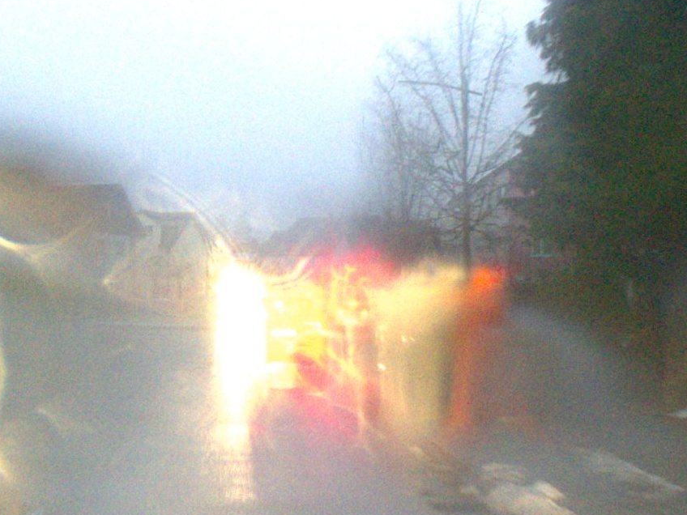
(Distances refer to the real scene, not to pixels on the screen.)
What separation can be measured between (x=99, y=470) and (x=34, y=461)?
0.84 m

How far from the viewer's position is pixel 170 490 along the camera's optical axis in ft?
34.0

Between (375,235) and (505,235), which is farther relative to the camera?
(375,235)

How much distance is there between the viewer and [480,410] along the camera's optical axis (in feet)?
55.9

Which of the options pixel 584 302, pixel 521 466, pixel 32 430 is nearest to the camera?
pixel 521 466

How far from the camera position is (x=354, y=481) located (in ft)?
35.4

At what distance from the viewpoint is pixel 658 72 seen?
15997mm

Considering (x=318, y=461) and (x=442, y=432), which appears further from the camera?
(x=442, y=432)

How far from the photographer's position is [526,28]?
17.8m

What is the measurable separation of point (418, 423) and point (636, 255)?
474cm

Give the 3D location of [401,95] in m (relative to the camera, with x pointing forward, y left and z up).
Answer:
(18.54, -0.80, 2.17)

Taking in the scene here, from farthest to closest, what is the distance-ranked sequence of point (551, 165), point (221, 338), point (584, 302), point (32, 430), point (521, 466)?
point (584, 302), point (221, 338), point (551, 165), point (32, 430), point (521, 466)

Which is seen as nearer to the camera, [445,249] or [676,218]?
[676,218]

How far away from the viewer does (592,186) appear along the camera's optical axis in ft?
52.4

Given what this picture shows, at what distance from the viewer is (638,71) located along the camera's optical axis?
1612 cm

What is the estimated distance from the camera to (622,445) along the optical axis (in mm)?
13473

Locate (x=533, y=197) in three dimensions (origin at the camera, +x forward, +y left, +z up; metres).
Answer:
(16.97, -2.43, 0.73)

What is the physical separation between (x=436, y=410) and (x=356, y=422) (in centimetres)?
110

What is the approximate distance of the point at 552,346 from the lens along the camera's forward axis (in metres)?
26.0

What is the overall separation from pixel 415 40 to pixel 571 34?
2166mm

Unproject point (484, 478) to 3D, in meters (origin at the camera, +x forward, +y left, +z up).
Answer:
(11.37, -1.22, -1.82)

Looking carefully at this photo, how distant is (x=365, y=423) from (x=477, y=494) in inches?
242

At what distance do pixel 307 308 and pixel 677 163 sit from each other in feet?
40.7
